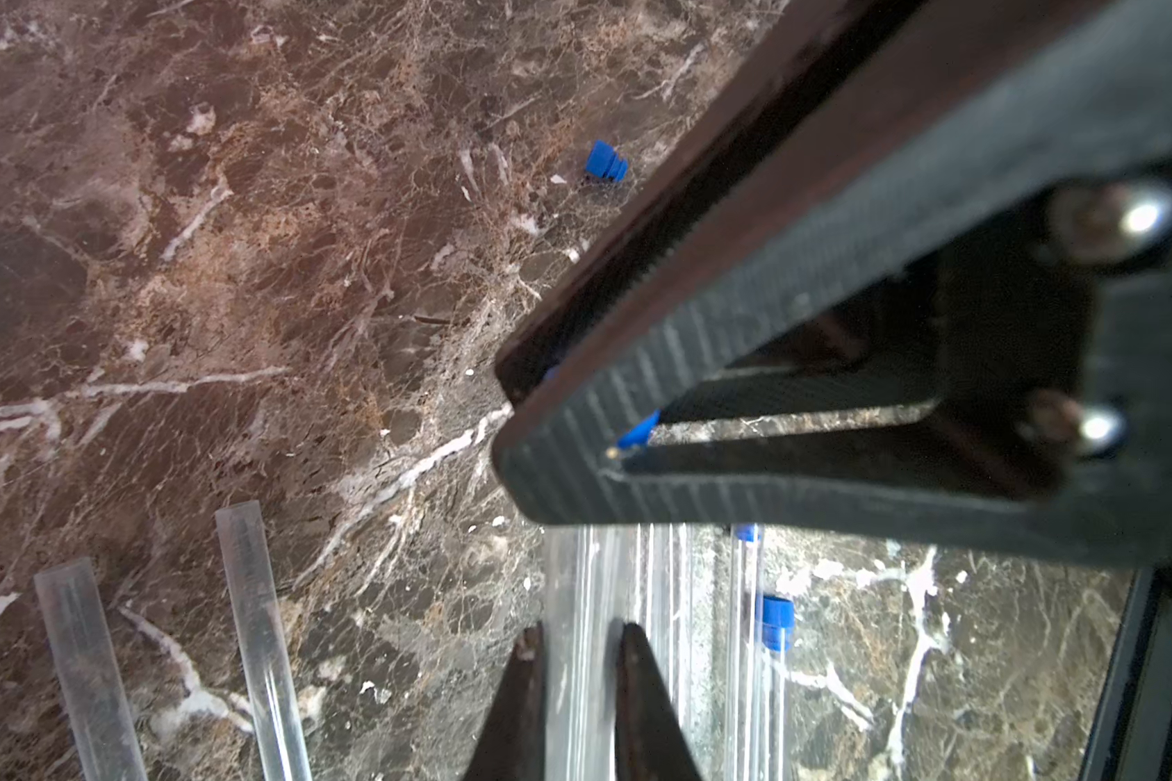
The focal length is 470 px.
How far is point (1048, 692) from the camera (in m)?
0.239
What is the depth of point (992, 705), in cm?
23.3
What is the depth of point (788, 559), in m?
0.229
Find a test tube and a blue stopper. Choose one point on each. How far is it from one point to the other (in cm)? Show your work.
Test tube: at (64, 587), depth ≈ 18.2 cm
Blue stopper: at (778, 607), depth ≈ 21.3 cm
Offset in the image plane ≈ 29.3 cm
Depth offset = 21.3 − 18.2 = 3.1 cm
Distance = √(offset in the image plane² + depth offset²) = √(29.3² + 3.1²) = 29.5 cm
